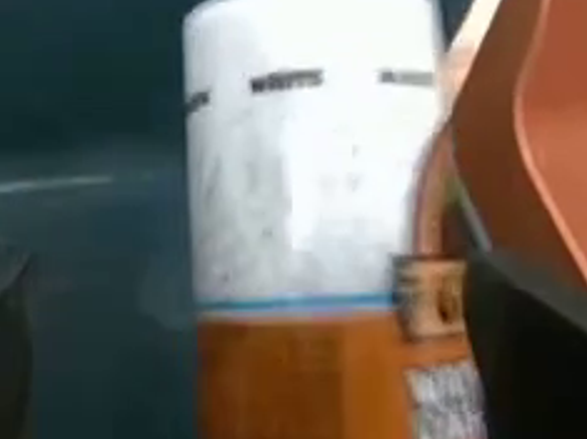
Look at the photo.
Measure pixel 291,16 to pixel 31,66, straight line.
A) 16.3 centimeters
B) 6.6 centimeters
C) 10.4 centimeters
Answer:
C
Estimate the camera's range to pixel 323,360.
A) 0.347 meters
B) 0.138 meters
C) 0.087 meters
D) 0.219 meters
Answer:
B
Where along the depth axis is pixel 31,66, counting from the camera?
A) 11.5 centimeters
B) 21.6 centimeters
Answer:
B
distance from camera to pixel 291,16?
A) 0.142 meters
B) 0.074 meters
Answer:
A
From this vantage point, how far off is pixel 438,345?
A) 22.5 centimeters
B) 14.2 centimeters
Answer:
B
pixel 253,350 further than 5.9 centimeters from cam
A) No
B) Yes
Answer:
B
